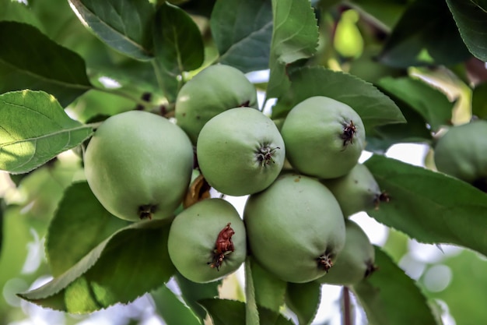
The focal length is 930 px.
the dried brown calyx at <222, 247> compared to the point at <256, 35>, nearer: the dried brown calyx at <222, 247>
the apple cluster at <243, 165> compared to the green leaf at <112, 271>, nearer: the apple cluster
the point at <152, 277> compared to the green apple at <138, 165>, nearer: the green apple at <138, 165>
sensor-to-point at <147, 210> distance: 38.6 centimeters
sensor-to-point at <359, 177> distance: 41.0 centimeters
